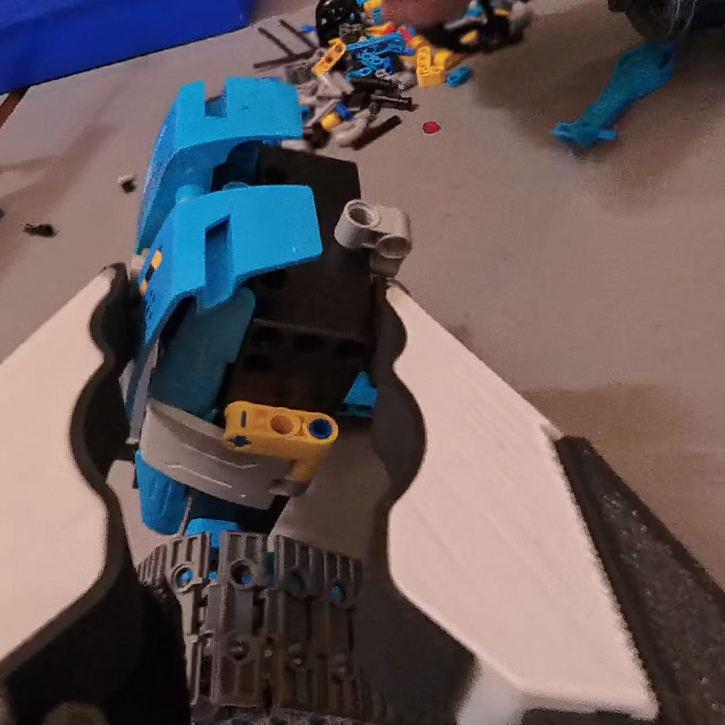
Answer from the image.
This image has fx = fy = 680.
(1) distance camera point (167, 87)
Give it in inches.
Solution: Close to 18.9in.
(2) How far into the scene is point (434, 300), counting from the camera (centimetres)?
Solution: Depth: 30.2cm.
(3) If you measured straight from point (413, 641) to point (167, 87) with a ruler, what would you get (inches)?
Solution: It comes to 19.4in.
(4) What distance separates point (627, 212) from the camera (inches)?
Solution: Point (627, 212) sits about 12.2in away.
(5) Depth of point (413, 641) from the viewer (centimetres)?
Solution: Depth: 7.2cm.
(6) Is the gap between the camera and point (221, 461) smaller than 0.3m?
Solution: Yes
